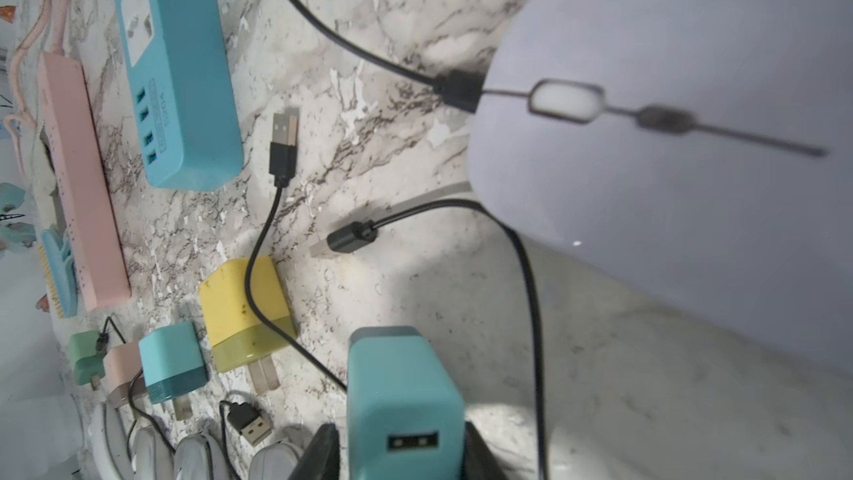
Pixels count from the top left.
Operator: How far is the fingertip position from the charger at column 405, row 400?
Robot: 30 mm.
